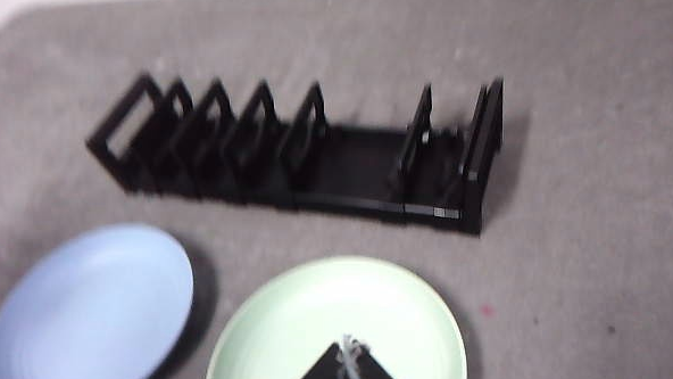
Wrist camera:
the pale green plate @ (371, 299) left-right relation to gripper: right
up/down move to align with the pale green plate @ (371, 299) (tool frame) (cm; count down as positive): 12
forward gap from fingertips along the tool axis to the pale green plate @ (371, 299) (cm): 28
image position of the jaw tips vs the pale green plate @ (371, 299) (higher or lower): lower
